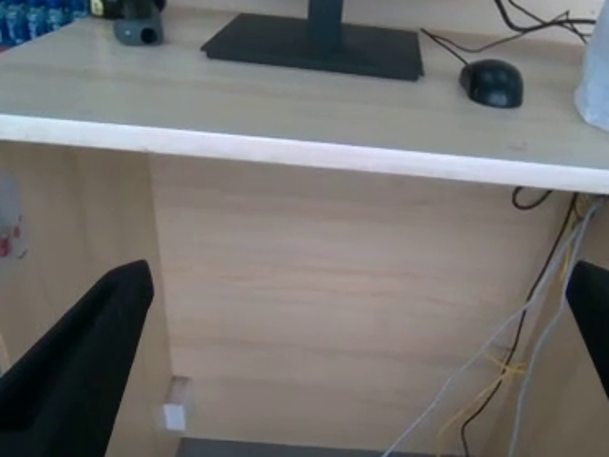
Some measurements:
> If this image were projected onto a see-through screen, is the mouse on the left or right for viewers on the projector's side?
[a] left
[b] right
[b]
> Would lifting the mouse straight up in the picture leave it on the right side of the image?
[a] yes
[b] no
[a]
